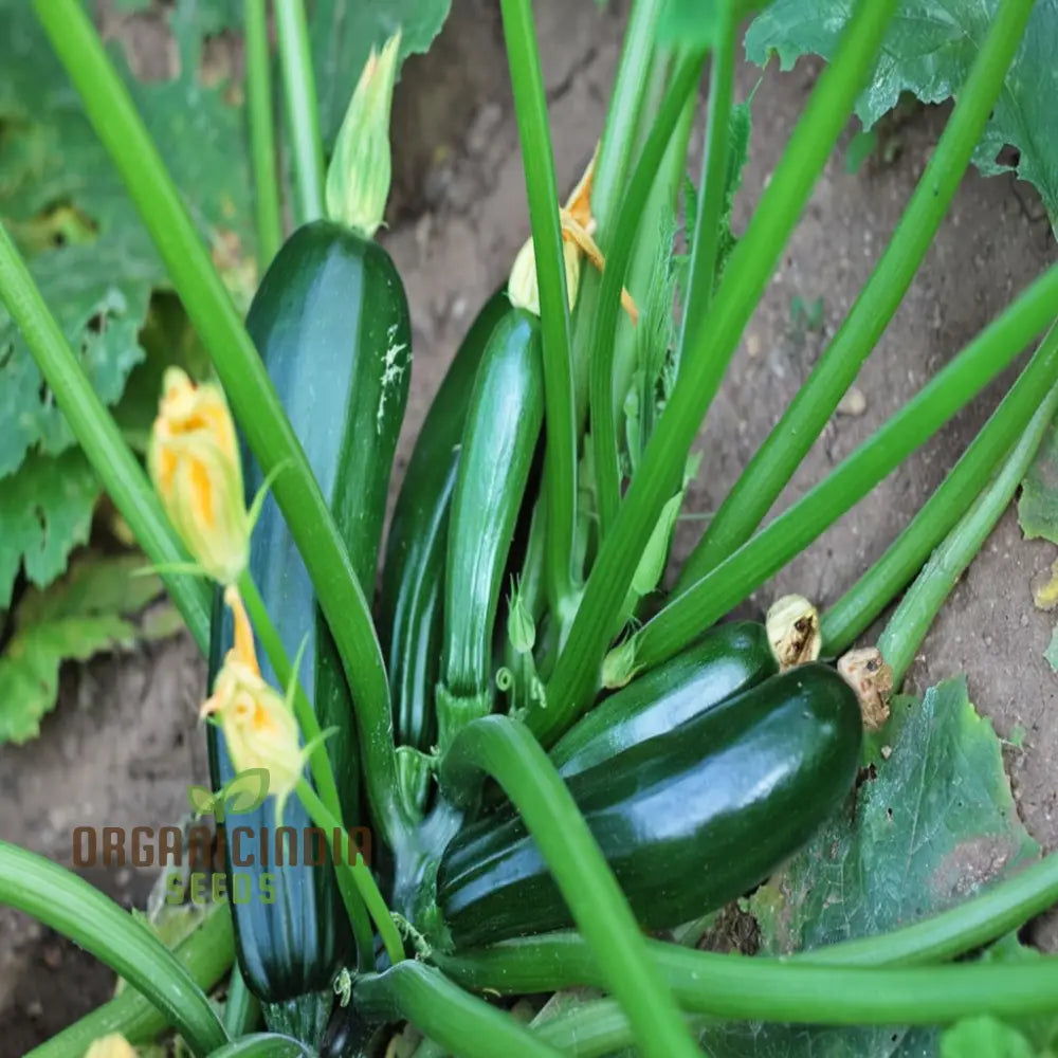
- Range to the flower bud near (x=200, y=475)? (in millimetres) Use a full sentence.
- Looking through the camera, the flower bud near (x=200, y=475) is about 570 millimetres away.
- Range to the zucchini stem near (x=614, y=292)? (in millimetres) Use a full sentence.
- Looking through the camera, the zucchini stem near (x=614, y=292) is about 756 millimetres away.
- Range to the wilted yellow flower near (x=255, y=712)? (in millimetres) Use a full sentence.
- Looking through the camera, the wilted yellow flower near (x=255, y=712) is about 586 millimetres away.
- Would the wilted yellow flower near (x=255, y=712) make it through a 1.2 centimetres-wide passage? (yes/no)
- no
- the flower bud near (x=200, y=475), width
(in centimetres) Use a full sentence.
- The width of the flower bud near (x=200, y=475) is 2.8 centimetres.
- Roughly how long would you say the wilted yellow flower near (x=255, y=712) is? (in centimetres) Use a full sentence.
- The physical length of the wilted yellow flower near (x=255, y=712) comes to roughly 7.1 centimetres.
